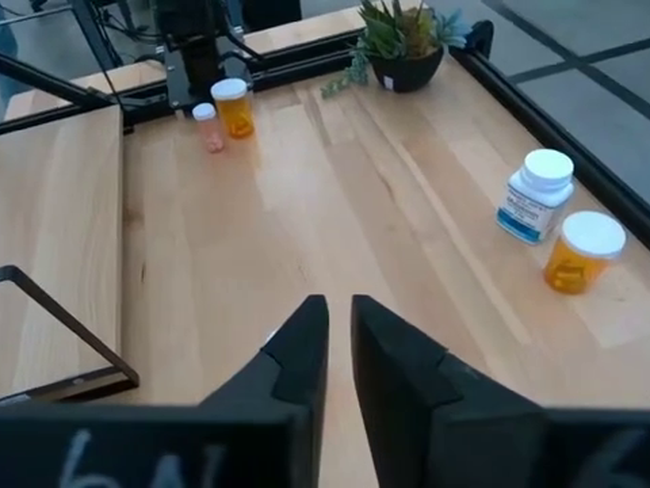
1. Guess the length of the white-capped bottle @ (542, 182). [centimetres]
8.7
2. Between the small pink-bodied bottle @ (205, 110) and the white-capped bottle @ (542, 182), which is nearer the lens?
white-capped bottle
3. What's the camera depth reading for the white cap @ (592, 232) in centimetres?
35.5
